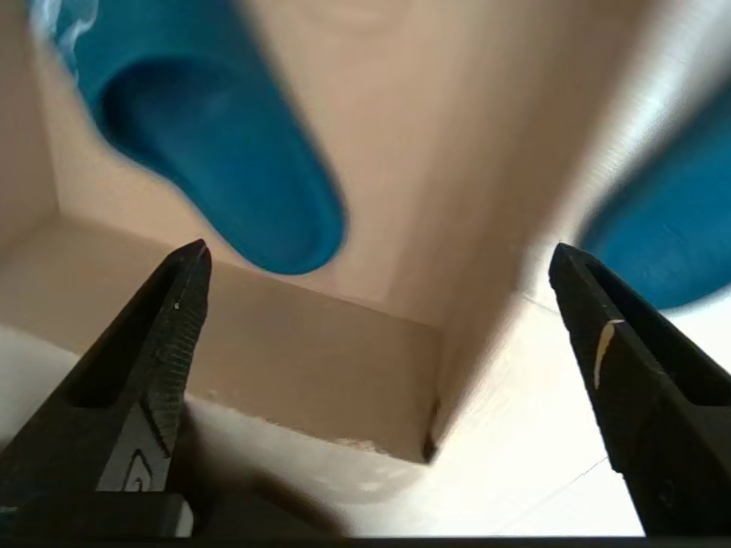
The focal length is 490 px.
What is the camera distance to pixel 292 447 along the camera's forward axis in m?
0.484

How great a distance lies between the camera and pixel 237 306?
356 millimetres

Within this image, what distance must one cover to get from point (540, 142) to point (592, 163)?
31 mm

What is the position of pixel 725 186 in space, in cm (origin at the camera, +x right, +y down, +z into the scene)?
(19.6, -4.8, 27.6)

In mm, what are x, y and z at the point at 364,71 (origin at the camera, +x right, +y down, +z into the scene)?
(-1, -117, 284)

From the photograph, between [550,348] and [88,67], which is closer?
[88,67]

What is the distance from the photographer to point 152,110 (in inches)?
10.90

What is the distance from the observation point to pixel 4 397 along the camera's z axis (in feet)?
1.786

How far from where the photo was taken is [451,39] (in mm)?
267

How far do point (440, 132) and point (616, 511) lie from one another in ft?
1.246

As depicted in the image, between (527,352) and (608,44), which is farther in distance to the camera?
(527,352)

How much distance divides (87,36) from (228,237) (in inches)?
5.71

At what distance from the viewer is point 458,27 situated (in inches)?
10.37

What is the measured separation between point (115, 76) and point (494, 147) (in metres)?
0.212

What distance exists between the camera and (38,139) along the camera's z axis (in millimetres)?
336

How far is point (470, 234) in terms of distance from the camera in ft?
1.081

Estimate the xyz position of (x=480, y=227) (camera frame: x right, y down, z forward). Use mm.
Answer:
(75, -31, 325)

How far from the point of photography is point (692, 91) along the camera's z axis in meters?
0.251

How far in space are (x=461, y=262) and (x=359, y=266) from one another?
74 millimetres

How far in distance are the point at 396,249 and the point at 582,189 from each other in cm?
12.4
